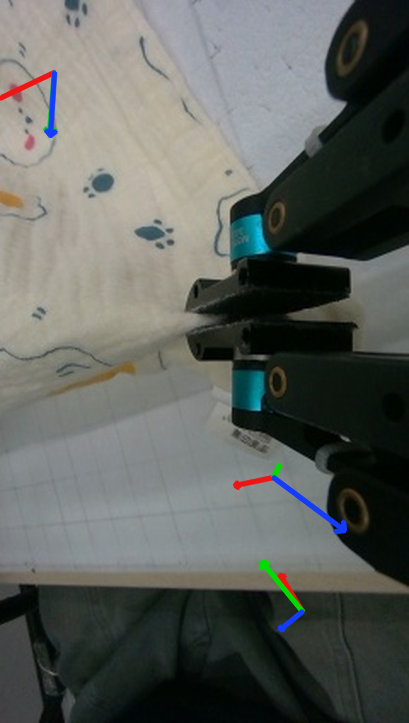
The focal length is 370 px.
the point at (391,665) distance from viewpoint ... 20.5 centimetres
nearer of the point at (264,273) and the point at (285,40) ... the point at (264,273)
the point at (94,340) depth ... 13.7 centimetres
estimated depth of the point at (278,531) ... 13.7 centimetres
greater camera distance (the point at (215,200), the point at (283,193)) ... the point at (215,200)
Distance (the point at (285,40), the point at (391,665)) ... 30.0 centimetres
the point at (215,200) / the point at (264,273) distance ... 6.3 centimetres
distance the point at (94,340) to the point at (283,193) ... 9.2 centimetres
